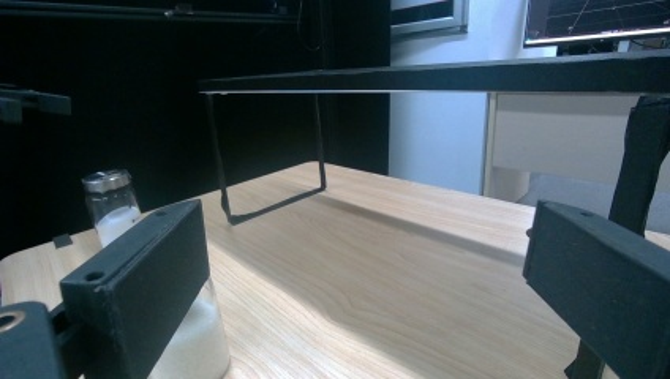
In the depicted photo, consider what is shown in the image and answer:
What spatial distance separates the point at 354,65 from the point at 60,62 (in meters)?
1.187

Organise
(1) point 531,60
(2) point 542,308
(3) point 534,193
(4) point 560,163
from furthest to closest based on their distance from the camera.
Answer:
1. (3) point 534,193
2. (4) point 560,163
3. (2) point 542,308
4. (1) point 531,60

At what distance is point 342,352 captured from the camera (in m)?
0.282

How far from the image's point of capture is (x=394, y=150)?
6.735ft

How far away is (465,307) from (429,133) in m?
1.626

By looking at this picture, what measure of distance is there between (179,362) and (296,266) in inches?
7.47

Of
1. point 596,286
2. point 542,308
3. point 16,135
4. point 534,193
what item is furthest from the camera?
point 534,193

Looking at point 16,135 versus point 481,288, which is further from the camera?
point 16,135

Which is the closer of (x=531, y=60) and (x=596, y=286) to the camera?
(x=596, y=286)

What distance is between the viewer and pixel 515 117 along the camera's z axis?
4.934 ft

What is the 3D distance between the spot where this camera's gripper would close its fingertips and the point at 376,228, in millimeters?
395

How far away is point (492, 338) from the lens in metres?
0.285

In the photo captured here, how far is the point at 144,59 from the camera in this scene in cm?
125.0

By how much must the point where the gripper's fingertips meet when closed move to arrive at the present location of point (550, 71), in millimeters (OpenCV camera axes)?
(104, -68, 66)

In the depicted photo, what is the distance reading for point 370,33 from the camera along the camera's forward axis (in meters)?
1.635

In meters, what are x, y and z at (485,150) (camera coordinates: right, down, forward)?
(0.720, -0.183, 1.631)

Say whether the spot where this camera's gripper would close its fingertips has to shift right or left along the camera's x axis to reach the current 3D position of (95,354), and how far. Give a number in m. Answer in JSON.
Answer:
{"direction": "left", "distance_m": 0.051}

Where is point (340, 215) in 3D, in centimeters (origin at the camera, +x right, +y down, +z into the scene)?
(1.0, 4.2, 55.5)

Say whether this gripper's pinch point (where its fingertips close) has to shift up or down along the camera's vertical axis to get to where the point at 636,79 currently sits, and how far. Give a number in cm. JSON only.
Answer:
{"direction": "up", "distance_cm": 5.6}

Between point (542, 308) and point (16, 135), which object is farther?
point (16, 135)

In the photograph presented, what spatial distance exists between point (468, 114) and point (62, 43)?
5.345 feet

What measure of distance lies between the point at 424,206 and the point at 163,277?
53.2 cm

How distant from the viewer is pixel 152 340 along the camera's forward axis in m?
0.070

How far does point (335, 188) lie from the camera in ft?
2.242

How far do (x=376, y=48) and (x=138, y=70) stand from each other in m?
1.026

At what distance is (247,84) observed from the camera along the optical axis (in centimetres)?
42.9

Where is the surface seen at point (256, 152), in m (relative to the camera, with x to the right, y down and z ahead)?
(-0.360, -0.171, 1.593)
